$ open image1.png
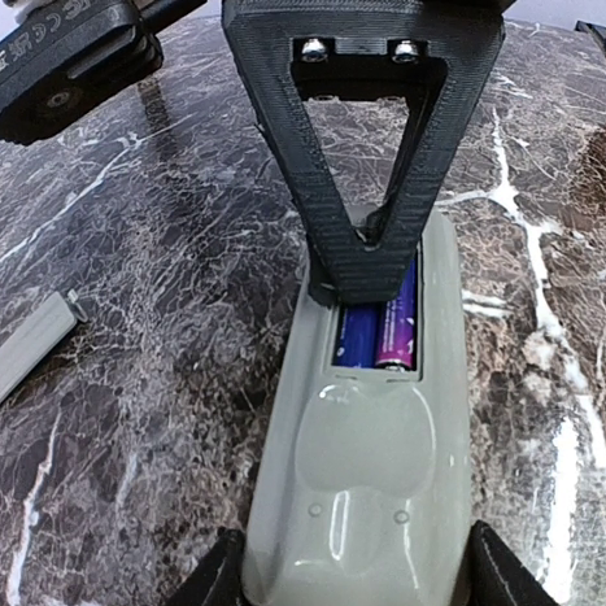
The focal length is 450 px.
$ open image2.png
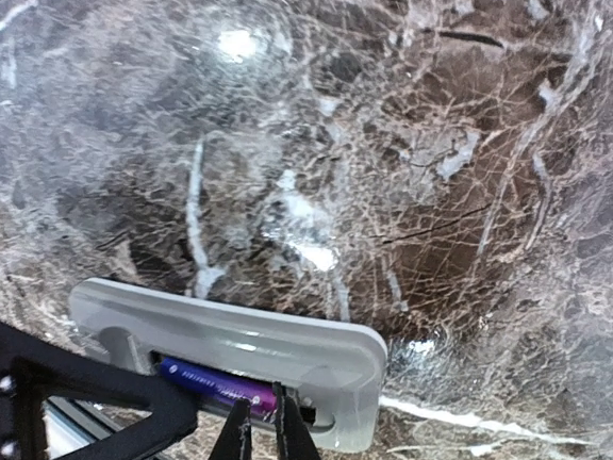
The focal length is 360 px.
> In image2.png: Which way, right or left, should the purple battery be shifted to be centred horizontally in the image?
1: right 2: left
1: right
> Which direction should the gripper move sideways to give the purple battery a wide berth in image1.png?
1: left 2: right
1: left
